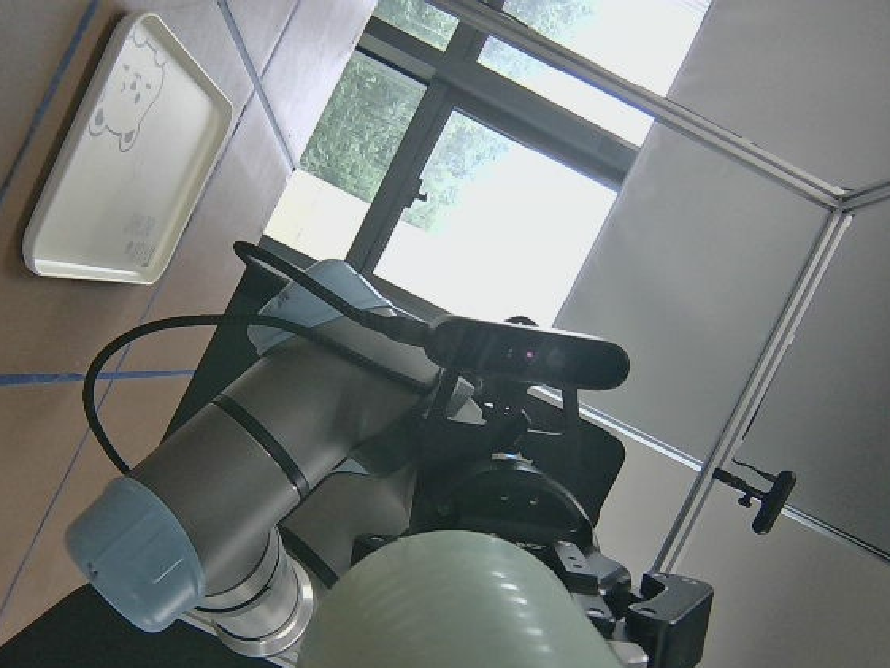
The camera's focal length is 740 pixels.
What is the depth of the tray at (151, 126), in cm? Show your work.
Real size ≈ 22.1 cm
Edge pixels: (83, 278), (185, 51)
Size in pixels = sqrt((185 - 83)^2 + (278 - 51)^2) = 249 px
Depth = focal length * real size / size in pixels = 740 * 22.1 / 249 = 65.7 cm
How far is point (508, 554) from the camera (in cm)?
17.3
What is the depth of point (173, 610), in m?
0.393
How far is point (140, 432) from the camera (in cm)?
113.1
